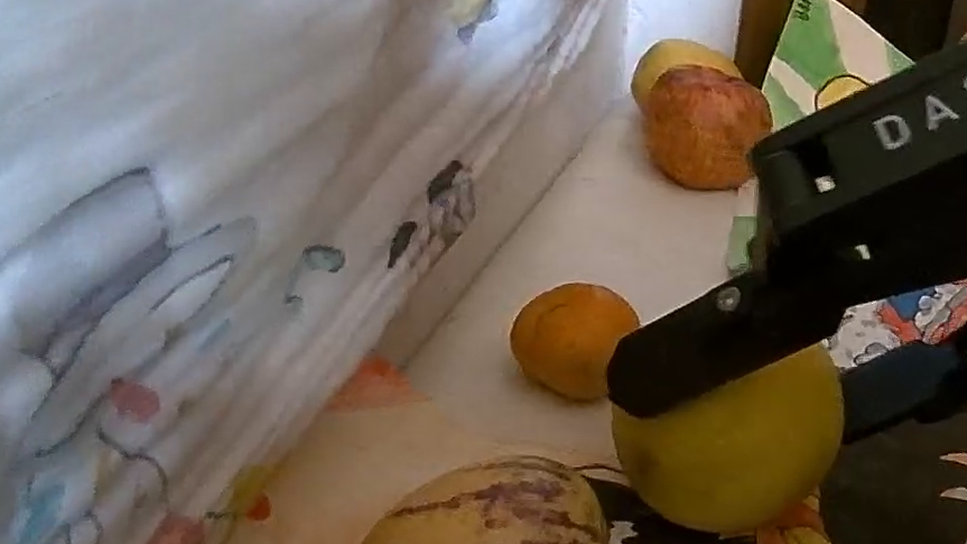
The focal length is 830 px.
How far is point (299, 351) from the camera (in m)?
0.14
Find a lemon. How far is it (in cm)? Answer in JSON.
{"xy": [752, 446], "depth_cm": 17.6}
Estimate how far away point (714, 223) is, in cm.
36.5
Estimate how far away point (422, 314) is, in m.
0.26
